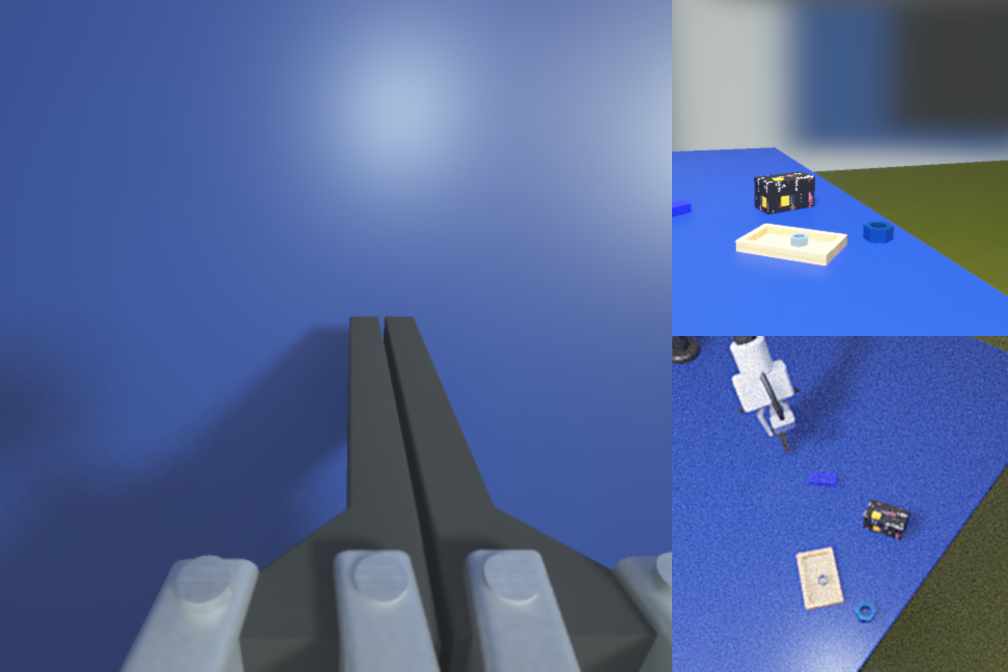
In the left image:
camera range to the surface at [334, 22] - 98 mm
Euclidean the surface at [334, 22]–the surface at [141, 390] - 85 mm
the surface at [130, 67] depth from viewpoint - 102 mm
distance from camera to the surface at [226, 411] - 110 mm
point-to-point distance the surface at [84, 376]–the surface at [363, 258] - 67 mm
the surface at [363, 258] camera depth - 103 mm
